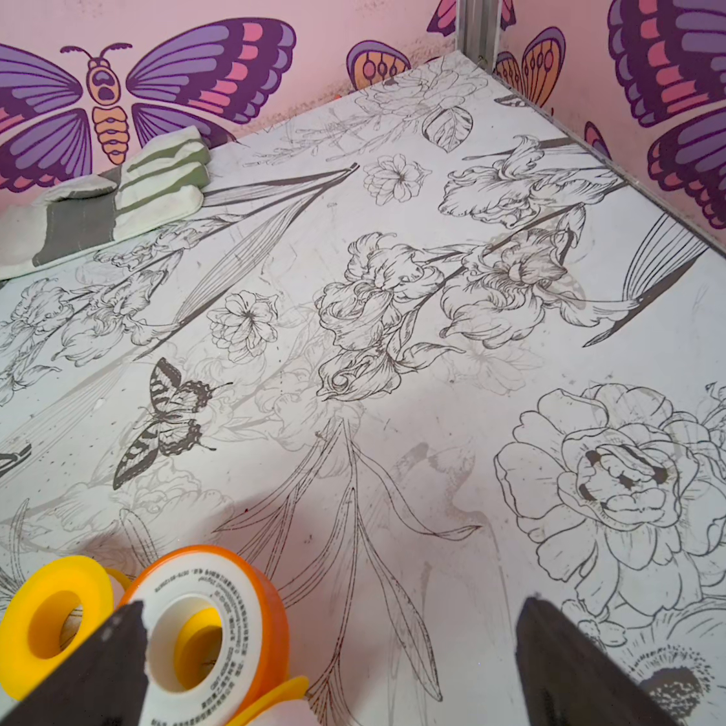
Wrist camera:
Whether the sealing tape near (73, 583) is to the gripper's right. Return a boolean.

False

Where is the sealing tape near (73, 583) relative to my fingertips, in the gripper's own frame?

Left: 0.130 metres; down: 0.093 metres; forward: 0.088 metres

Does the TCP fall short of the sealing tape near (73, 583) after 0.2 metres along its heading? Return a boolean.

False

